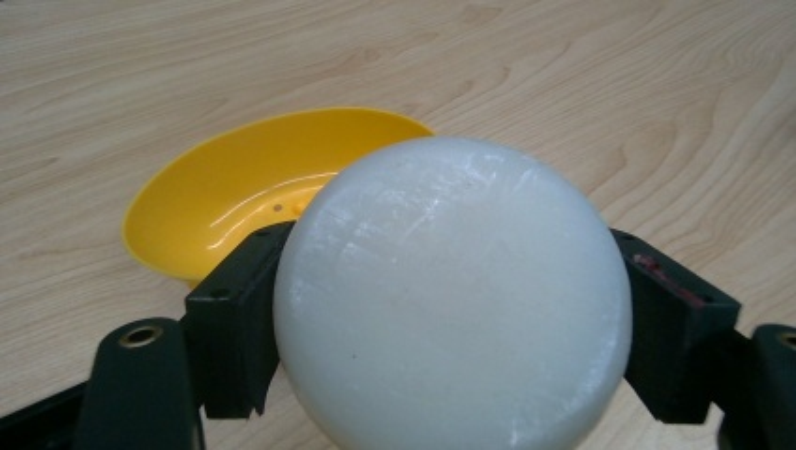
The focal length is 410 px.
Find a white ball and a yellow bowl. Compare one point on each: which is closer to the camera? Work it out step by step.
White ball: pixel (451, 304), depth: about 6.8 cm
Yellow bowl: pixel (239, 186), depth: about 18.1 cm
Comparison: 6.8 < 18.1
Answer: white ball
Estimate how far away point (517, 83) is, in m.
0.29
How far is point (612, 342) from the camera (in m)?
0.07
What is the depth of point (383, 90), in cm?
27.4
